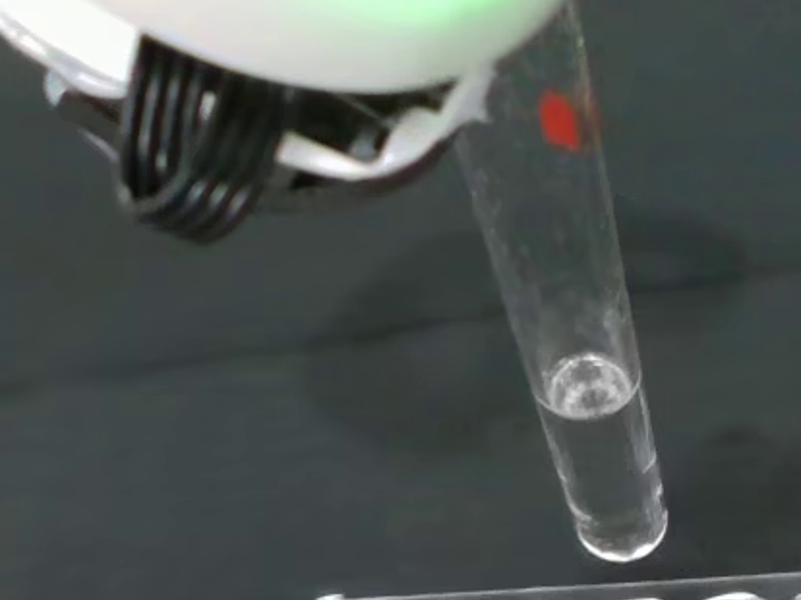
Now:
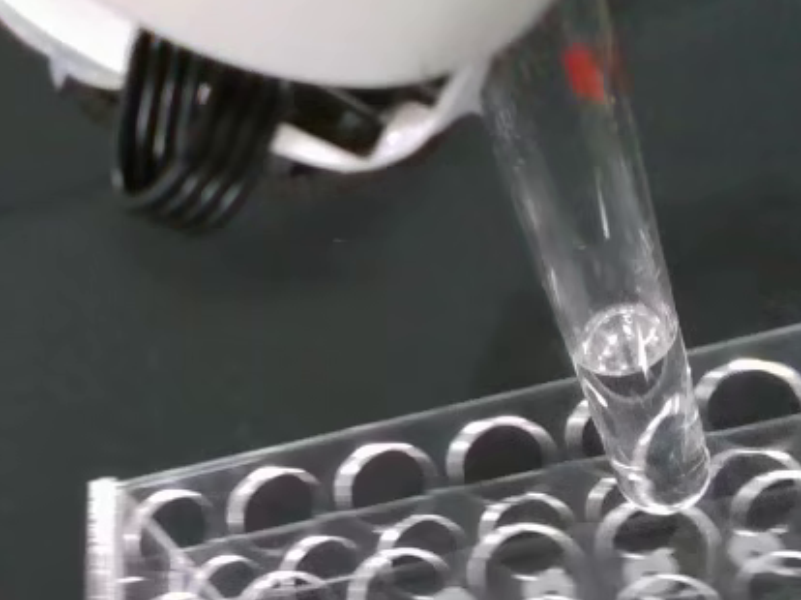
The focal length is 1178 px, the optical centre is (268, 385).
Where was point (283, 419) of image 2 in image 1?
[447, 561]
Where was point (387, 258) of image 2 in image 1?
[544, 442]
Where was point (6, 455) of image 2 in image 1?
[215, 555]
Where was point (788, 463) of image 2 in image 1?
out of view
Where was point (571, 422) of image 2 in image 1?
out of view
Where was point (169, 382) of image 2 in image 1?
[353, 516]
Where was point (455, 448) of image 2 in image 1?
out of view
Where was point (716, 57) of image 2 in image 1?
out of view
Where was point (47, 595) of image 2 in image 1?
out of view
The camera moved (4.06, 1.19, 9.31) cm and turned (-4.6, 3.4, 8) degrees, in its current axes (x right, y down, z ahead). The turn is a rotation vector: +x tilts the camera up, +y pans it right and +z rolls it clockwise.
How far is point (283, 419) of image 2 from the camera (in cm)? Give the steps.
In image 1: (447, 561)
Lens distortion: small
With the camera's turn undone = (447, 561) rotated by (4.6, -3.4, -8) degrees = (391, 443)
Disparity in x = 391 − 283 = 108 px
Pixels from centre = 391 − 268 = 123 px
Depth = (focal length × move right − pixels from centre × move ahead) / disparity = (1178 × 4.06 − 123 × 9.31) / 108 = (4782.68 − 1145.13) / 108 = 3637.55 / 108 = 33.7 cm
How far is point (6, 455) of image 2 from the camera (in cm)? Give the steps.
In image 1: (215, 555)
Lens distortion: small
With the camera's turn undone = (215, 555) rotated by (4.6, -3.4, -8) degrees = (163, 471)
Disparity in x = 163 − 6 = 157 px
Pixels from centre = 163 − 268 = -105 px
Depth = (focal length × move right − pixels from centre × move ahead) / disparity = (1178 × 4.06 − (-105) × 9.31) / 157 = (4782.68 − (-977.55)) / 157 = 5760.23 / 157 = 36.7 cm
